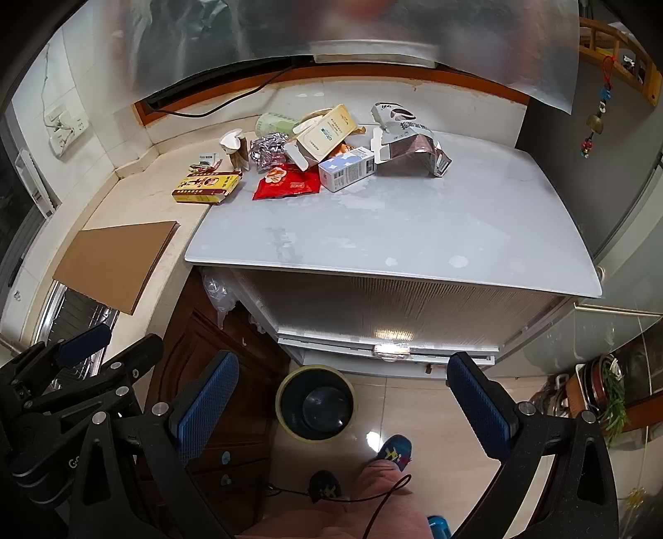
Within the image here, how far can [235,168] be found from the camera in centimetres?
44.5

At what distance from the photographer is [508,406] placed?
0.203 ft

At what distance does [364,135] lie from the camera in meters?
0.522

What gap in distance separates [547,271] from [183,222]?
63.6 centimetres

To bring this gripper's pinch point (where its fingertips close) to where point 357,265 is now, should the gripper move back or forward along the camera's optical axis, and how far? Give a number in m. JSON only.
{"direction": "forward", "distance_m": 0.199}

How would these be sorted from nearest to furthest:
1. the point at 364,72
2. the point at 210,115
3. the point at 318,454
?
the point at 364,72, the point at 210,115, the point at 318,454

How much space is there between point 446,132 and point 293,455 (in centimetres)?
124.7

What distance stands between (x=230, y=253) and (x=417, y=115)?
537mm

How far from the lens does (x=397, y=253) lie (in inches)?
13.27

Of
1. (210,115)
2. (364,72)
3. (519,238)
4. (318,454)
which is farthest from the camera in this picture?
(318,454)

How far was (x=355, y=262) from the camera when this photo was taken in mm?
332

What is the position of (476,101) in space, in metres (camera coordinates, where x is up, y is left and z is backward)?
(0.447, -0.328, -0.443)

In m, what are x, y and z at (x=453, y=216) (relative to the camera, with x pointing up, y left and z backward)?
(0.108, -0.177, -0.371)

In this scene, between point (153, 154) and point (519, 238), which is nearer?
point (519, 238)

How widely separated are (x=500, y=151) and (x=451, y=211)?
0.344 m

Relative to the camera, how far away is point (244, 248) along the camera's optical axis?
0.358 m

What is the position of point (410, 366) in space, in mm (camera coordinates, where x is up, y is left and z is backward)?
(-343, -282, -1008)

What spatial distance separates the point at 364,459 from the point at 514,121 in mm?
1265

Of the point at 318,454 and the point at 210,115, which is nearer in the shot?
the point at 210,115

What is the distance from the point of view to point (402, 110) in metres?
0.385

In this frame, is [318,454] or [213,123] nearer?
[213,123]

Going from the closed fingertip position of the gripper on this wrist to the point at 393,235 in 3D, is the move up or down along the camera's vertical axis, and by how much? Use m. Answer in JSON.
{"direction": "up", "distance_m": 0.106}

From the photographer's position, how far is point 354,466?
0.849m

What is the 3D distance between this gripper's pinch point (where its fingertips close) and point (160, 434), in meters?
0.097

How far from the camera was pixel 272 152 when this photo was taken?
0.424m

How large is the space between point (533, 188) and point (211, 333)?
756mm

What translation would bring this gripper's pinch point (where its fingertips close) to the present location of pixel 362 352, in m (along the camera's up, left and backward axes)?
(-0.152, -0.055, -0.562)
